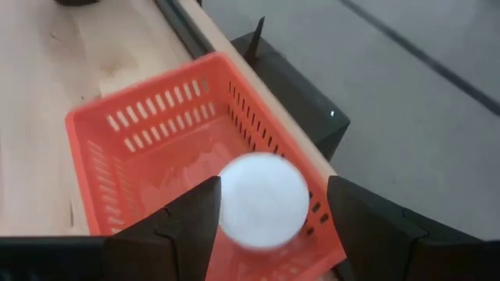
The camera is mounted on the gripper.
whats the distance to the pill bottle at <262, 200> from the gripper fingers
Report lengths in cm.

1.2 centimeters.

